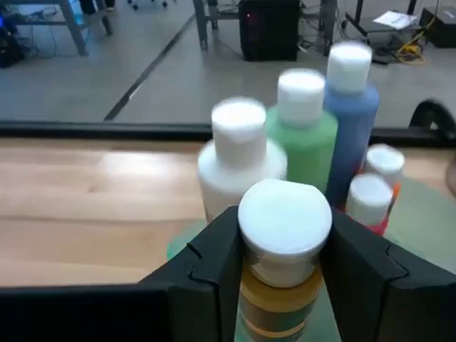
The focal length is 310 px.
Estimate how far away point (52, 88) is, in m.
2.46
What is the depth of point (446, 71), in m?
2.37
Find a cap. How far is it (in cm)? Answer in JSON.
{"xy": [350, 57], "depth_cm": 19.5}
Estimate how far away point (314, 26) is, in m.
2.92
